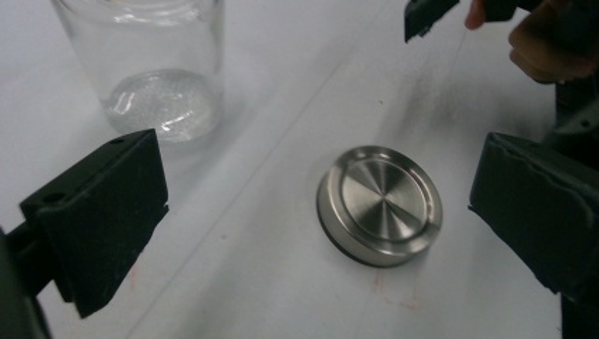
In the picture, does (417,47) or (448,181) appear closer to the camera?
(448,181)

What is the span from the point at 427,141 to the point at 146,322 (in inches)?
8.46

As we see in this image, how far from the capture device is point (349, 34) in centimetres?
29.4

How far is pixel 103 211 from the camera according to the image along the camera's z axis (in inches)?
2.49

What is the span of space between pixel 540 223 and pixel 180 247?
0.488 feet

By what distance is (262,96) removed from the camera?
0.226 m

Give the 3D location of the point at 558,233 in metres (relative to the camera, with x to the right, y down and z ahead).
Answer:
(0.051, 0.013, 0.060)

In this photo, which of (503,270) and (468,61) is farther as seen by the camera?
(468,61)

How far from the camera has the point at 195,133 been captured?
0.644ft

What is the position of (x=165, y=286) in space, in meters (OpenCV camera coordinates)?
(-0.064, 0.056, 0.146)

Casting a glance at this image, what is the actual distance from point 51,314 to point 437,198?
204mm

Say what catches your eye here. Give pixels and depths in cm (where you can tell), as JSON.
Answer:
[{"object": "empty clear glass jar", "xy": [151, 64]}, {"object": "round brushed-metal lid", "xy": [382, 205], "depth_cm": 17.5}]

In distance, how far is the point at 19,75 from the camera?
0.638ft

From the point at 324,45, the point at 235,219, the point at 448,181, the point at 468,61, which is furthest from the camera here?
the point at 468,61

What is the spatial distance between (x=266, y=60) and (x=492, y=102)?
212 mm

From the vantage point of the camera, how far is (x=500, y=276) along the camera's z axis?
188 millimetres

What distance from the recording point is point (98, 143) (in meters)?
0.180

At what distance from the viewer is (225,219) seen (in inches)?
6.71
